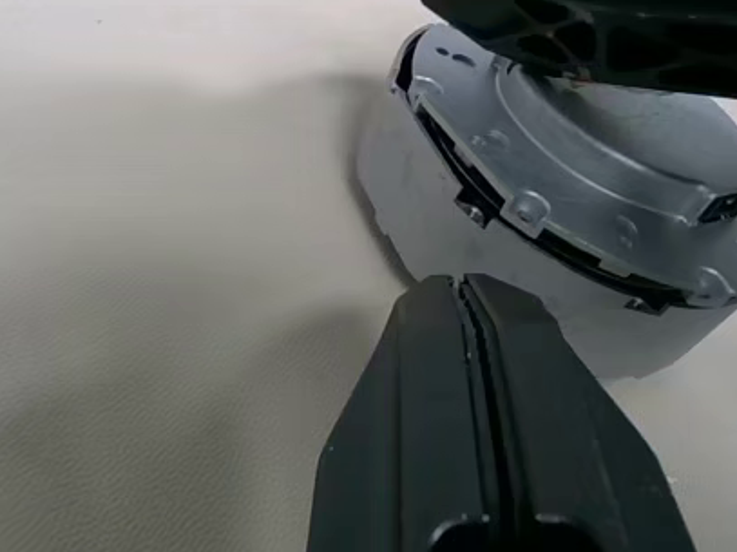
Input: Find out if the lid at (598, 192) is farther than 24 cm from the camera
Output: No.
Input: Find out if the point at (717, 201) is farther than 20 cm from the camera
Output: No.
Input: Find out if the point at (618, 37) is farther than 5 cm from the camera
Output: Yes.
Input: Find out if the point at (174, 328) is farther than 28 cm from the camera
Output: No.
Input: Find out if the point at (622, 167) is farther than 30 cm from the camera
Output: No.
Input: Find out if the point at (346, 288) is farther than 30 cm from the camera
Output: No.
